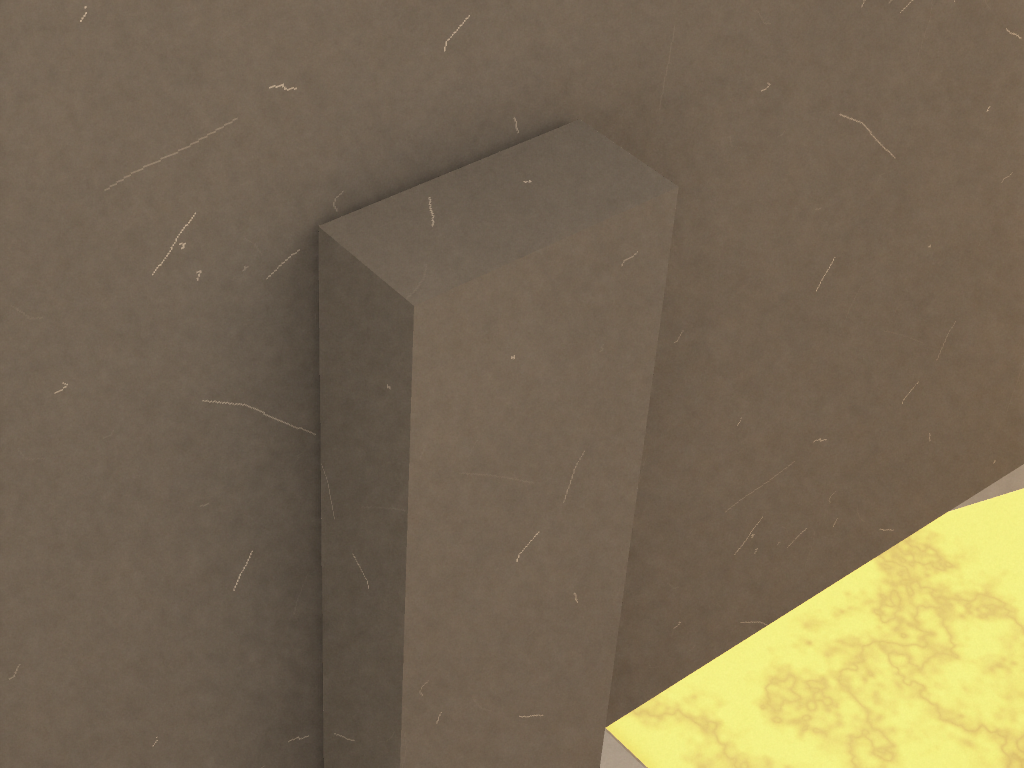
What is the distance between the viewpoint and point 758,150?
14.86 inches

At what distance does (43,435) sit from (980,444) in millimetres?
305

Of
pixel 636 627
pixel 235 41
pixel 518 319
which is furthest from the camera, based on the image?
pixel 636 627

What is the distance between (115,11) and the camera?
259 mm

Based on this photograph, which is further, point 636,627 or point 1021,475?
point 1021,475

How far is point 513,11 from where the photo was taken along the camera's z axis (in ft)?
1.02

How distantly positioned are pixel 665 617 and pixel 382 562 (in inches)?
5.51

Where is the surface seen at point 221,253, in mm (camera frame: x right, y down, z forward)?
(-45, -20, 297)

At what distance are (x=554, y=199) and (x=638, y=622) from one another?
0.16 metres

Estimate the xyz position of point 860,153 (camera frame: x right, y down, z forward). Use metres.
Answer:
(0.073, -0.048, 0.403)

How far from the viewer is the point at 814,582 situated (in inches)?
19.80

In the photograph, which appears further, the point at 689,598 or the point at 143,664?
the point at 689,598

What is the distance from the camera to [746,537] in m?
0.46

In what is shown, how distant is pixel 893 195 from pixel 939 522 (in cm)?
27.0

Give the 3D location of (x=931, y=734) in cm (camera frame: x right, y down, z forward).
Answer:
(12.9, 10.8, 59.6)

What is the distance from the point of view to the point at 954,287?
46.4 cm

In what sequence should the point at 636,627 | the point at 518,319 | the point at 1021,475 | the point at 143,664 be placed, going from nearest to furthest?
the point at 518,319 < the point at 143,664 < the point at 636,627 < the point at 1021,475

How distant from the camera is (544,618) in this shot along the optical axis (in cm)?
36.8

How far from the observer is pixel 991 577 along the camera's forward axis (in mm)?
649

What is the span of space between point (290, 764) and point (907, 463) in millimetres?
194

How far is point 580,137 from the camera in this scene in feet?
1.08

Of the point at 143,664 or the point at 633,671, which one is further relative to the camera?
the point at 633,671

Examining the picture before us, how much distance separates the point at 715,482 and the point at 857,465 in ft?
0.19
